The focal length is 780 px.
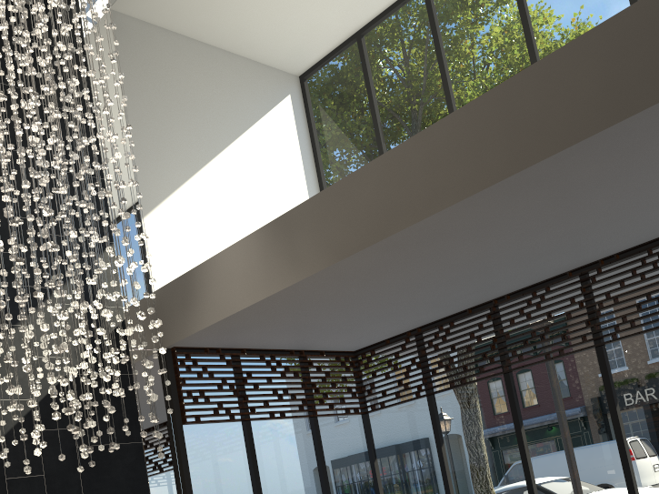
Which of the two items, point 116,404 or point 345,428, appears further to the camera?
point 345,428

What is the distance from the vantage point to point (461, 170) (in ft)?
14.9

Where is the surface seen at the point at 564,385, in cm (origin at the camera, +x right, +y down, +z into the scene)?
(194, 113, 640)

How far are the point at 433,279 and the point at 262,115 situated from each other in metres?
3.30

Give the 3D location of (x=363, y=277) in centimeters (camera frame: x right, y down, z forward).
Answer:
(24, 22, 558)

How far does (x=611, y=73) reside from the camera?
3.99 m

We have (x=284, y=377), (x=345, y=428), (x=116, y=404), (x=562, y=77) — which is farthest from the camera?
(x=345, y=428)

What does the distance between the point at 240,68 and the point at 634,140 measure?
5.12 meters

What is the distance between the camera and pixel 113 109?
23.3 feet

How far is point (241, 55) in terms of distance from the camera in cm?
855

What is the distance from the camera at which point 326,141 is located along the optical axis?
28.7 feet

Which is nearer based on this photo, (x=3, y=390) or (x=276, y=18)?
(x=3, y=390)

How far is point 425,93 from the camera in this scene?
7.84 meters

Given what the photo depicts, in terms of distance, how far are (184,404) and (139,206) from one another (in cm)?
191

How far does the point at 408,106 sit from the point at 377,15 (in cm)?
104

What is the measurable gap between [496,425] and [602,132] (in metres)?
3.50

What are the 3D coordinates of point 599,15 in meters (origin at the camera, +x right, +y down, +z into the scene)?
(2.12, -1.76, 6.68)

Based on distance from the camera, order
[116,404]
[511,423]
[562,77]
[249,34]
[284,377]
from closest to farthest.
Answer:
[562,77] < [116,404] < [511,423] < [284,377] < [249,34]

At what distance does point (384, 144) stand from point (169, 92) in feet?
6.96

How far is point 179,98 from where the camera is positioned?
7717 millimetres

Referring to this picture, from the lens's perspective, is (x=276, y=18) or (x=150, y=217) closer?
(x=150, y=217)

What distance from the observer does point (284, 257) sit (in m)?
5.51

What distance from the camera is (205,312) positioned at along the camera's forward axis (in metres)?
6.10
